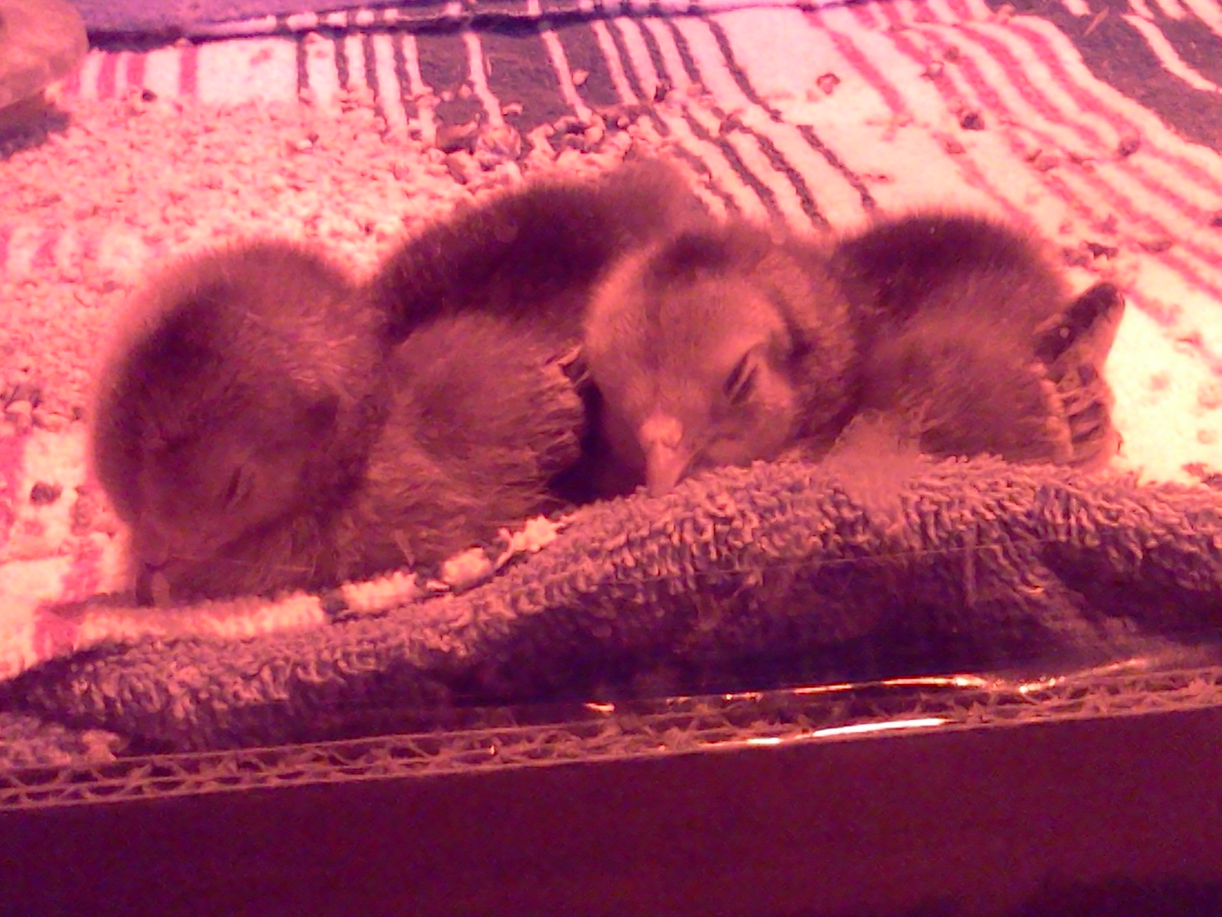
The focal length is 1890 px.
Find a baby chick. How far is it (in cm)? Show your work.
Pixel: (845, 348)
Edges: (588, 356), (1108, 341)
Size in pixels = √((1108 - 588)² + (356 - 341)²) = 520 px
True size ≈ 7.5 cm
Depth = focal length × true size / size in pixels = 1890 × 7.5 / 520 = 27.3 cm
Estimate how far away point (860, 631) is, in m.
0.241
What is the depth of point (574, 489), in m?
0.272
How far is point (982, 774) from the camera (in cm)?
24.2
